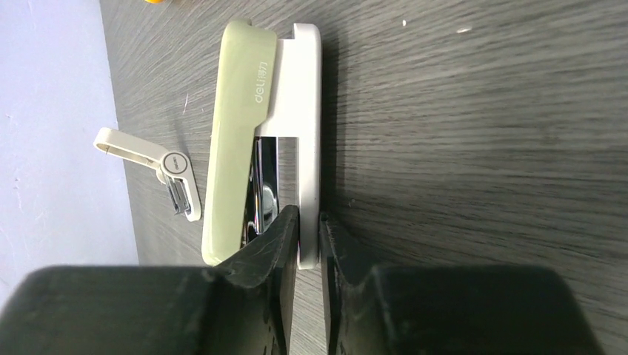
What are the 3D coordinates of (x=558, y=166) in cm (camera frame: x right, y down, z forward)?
(6.1, -0.3, 8.0)

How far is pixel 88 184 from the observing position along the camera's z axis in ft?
2.179

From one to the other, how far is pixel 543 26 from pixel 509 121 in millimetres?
24

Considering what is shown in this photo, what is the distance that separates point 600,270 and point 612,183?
0.021 meters

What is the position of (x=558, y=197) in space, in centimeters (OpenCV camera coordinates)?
(6.2, 0.5, 8.1)

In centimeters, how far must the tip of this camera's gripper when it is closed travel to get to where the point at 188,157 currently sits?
20.1

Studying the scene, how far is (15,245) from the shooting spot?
60.0cm

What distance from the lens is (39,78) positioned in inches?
23.69

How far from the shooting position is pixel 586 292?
0.079 meters

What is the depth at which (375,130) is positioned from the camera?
0.407ft

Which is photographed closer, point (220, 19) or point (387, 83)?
point (387, 83)

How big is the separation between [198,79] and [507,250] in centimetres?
24.9

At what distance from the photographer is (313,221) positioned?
0.137m

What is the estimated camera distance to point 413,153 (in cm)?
11.2

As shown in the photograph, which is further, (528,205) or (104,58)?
(104,58)

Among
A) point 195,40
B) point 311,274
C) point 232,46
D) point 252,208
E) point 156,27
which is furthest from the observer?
point 156,27

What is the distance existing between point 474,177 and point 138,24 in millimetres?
438

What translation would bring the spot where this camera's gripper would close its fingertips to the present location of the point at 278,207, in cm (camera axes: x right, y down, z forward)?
(-1.5, -0.3, 0.5)

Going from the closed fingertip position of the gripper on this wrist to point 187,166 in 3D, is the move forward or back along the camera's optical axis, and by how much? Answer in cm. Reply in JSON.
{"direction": "forward", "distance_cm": 15.0}

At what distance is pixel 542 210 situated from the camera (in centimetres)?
8.4

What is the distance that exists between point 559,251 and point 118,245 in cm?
81.4

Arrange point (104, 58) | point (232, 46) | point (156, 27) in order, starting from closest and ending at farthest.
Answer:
point (232, 46) → point (156, 27) → point (104, 58)

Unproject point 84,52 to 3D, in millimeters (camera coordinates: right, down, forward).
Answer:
(-469, -257, 642)

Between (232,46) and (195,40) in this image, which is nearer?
(232,46)

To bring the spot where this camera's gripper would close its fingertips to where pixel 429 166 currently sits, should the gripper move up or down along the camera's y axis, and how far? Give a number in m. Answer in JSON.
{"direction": "up", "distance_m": 0.021}

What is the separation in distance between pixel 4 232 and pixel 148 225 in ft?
1.033

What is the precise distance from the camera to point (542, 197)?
0.083 m
